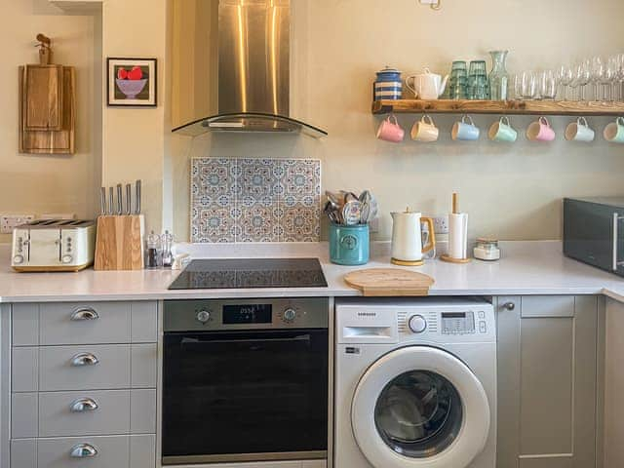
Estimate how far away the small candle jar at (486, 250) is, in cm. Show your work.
Opposite edges: (472, 249), (500, 249)
Actual span ≈ 13.5 cm
Span in the image = 500 - 472 = 28 px
Focal length ≈ 490 px
Depth = focal length * actual span / span in the image = 490 * 13.5 / 28 = 236.2 cm
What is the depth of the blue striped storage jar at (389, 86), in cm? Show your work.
Opposite edges: (388, 67), (388, 100)
Actual span ≈ 15.4 cm
Span in the image = 100 - 67 = 33 px
Depth = focal length * actual span / span in the image = 490 * 15.4 / 33 = 228.7 cm
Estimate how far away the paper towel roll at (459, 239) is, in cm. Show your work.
Opposite edges: (458, 212), (457, 259)
Actual span ≈ 22.6 cm
Span in the image = sqrt((458 - 457)^2 + (259 - 212)^2) = 47 px
Depth = focal length * actual span / span in the image = 490 * 22.6 / 47 = 235.6 cm
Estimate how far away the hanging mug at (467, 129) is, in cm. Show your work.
Opposite edges: (451, 132), (479, 132)
Actual span ≈ 13.9 cm
Span in the image = 479 - 451 = 28 px
Depth = focal length * actual span / span in the image = 490 * 13.9 / 28 = 243.2 cm
